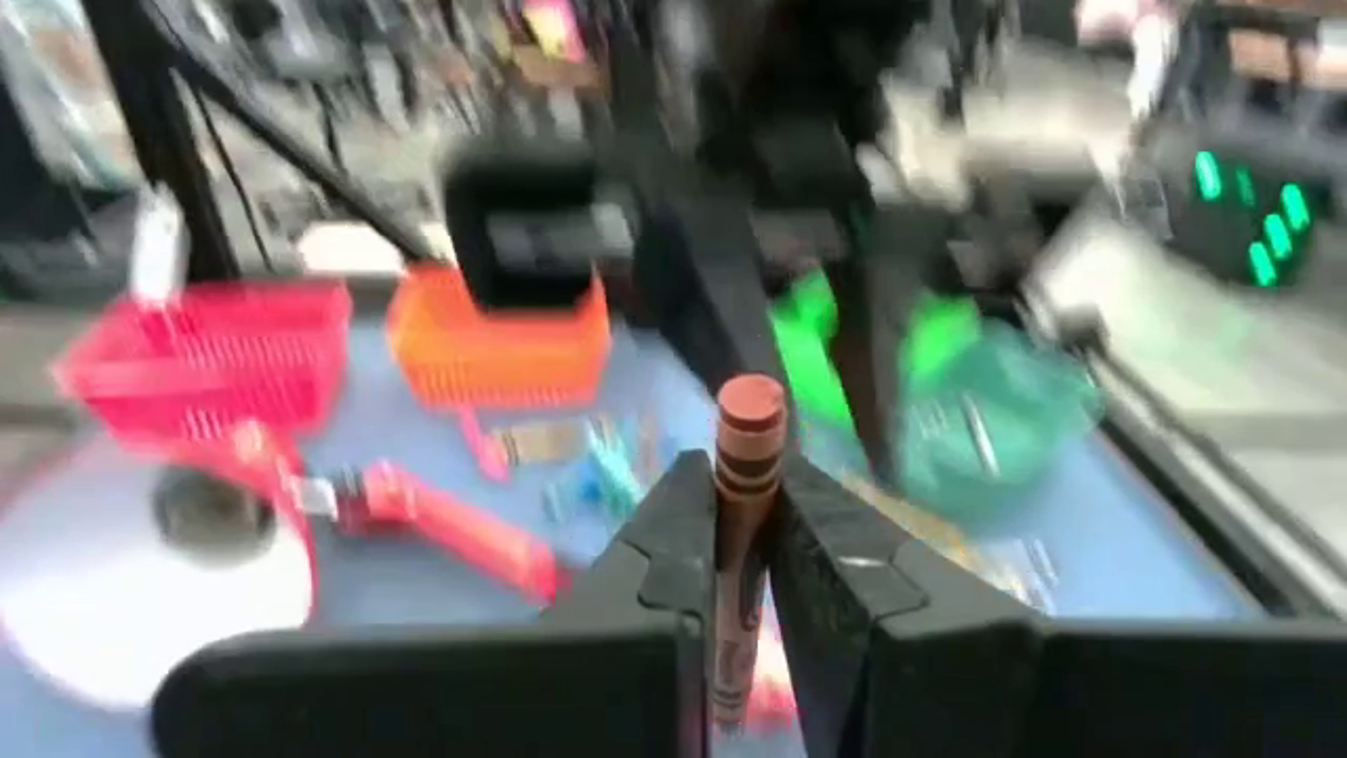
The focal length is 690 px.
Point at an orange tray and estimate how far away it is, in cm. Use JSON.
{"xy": [516, 358], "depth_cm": 49.0}
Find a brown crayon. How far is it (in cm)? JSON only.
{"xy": [750, 428], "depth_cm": 8.5}
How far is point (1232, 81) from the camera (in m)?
3.122
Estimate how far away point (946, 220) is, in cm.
18.4
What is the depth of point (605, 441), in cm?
47.6
